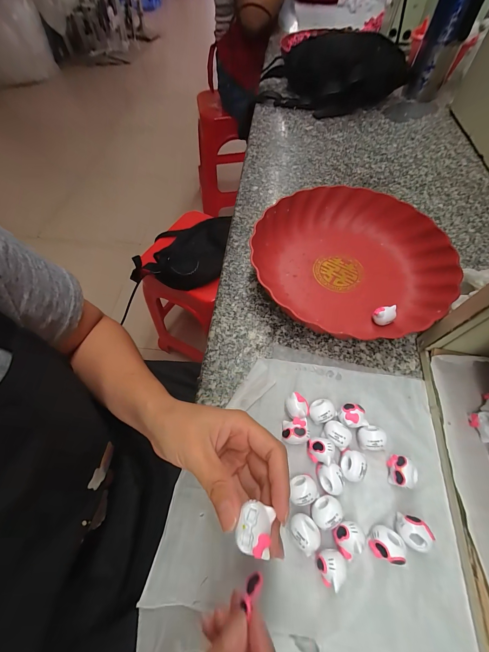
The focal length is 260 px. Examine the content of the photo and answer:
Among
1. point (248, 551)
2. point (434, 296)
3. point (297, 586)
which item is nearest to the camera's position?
point (248, 551)

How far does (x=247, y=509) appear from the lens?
0.15 m

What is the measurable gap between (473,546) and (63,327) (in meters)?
0.40

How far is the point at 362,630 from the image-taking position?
184mm

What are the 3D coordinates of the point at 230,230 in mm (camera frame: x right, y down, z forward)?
(-21, -150, 406)

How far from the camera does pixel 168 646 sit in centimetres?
18.4

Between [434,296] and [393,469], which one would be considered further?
[434,296]

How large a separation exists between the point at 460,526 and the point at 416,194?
1.538 ft

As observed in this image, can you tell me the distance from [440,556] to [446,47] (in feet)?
2.84

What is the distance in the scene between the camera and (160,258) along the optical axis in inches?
26.17

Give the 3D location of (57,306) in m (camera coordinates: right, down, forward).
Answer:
(-0.180, -0.019, 0.247)

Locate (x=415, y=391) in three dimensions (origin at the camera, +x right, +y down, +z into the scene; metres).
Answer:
(0.181, 0.069, 0.271)

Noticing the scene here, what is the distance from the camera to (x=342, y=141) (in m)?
0.54

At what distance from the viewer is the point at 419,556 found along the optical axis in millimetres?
208

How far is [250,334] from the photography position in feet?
1.03

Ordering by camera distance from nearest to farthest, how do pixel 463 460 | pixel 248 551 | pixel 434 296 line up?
1. pixel 248 551
2. pixel 463 460
3. pixel 434 296

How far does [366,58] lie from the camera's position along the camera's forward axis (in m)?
0.48

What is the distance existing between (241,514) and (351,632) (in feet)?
0.45

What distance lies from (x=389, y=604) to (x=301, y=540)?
76 mm

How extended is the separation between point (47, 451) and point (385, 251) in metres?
0.44

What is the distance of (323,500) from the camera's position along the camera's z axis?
0.22m

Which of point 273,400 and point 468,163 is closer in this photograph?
point 273,400

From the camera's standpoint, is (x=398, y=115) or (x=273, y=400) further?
(x=398, y=115)
